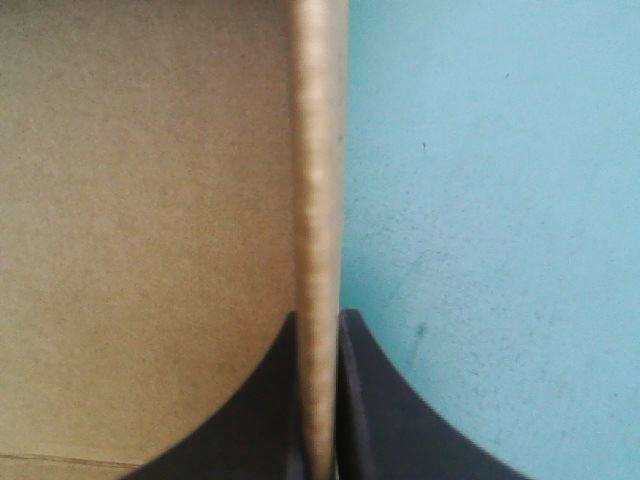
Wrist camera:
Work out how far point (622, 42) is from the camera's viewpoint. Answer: The depth is 40.4 cm.
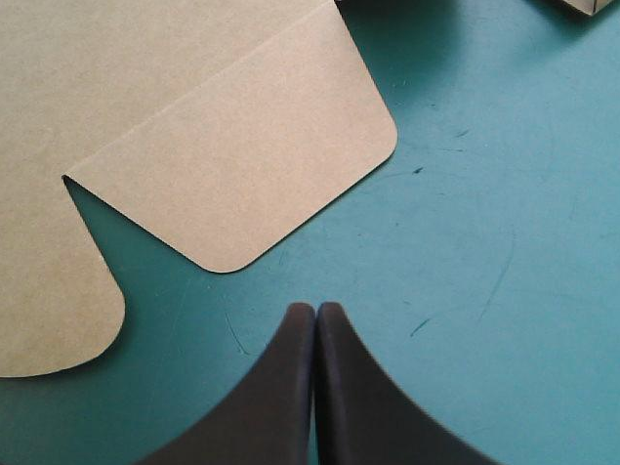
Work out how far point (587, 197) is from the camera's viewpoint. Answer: The depth is 23.5 cm.
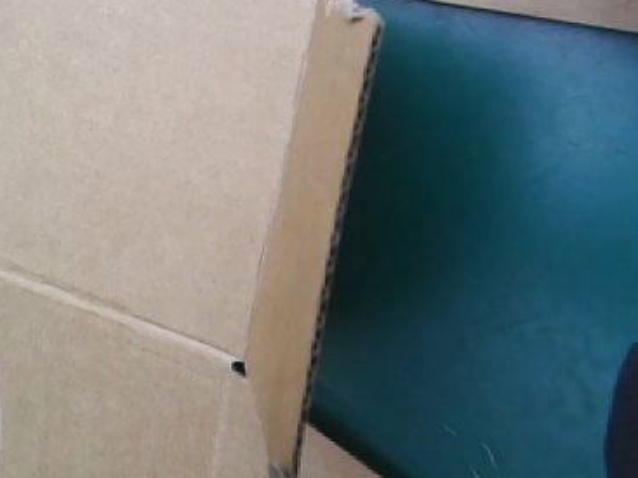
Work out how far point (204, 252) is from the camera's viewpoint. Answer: The depth is 23.5 cm.
